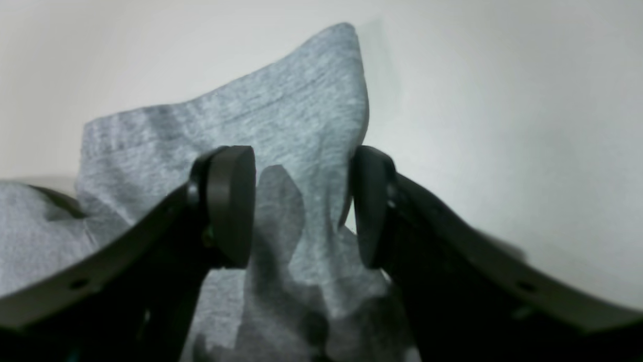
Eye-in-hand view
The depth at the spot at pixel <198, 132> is 14.9 cm.
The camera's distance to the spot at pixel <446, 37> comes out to 12.0 cm.
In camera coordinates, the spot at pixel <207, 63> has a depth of 15.5 cm.
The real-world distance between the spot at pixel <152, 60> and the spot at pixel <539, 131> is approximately 19.6 cm.
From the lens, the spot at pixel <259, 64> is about 14.5 cm away.
